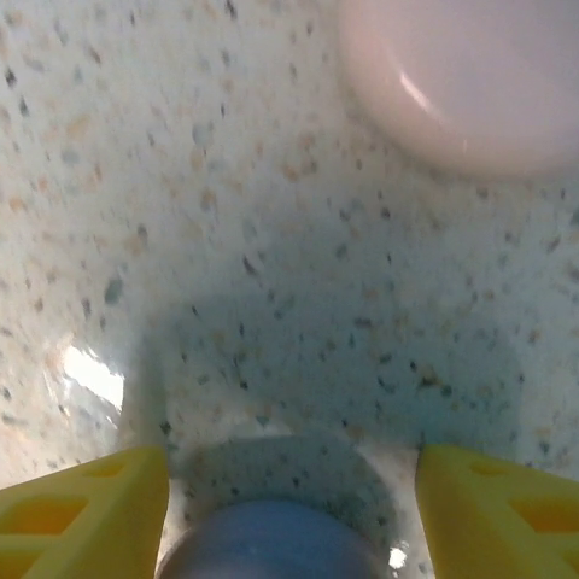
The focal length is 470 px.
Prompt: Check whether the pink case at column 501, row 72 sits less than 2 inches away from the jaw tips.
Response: no

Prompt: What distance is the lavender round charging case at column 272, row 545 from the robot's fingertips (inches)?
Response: approx. 0.6 inches

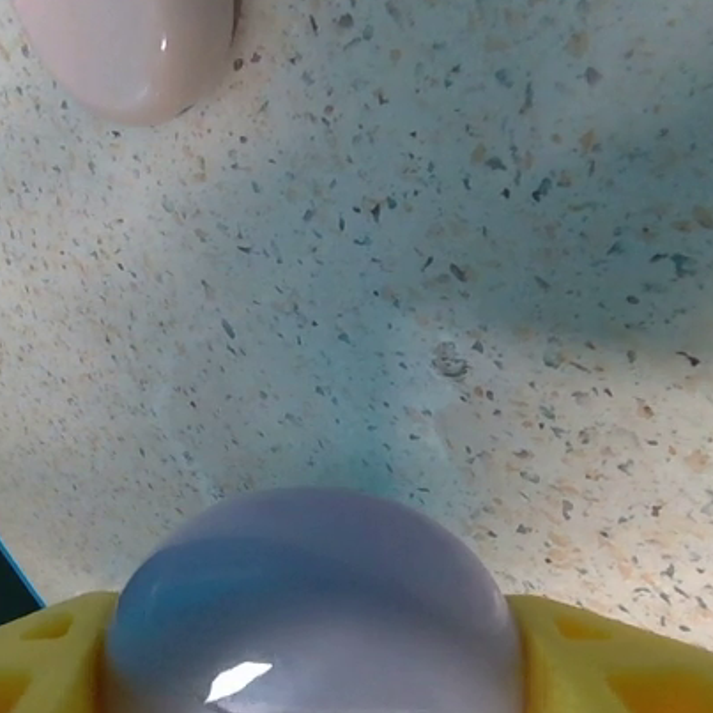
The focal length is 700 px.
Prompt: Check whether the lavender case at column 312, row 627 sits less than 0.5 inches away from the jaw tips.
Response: no

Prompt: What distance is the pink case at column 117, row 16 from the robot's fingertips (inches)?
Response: approx. 4.0 inches

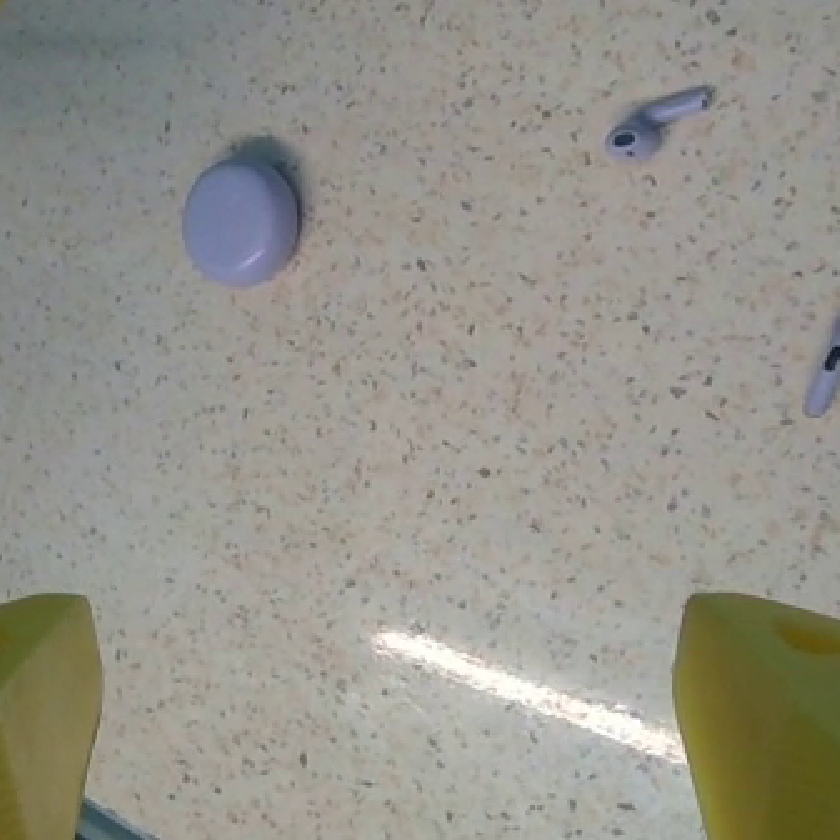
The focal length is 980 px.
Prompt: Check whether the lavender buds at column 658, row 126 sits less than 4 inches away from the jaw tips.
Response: no

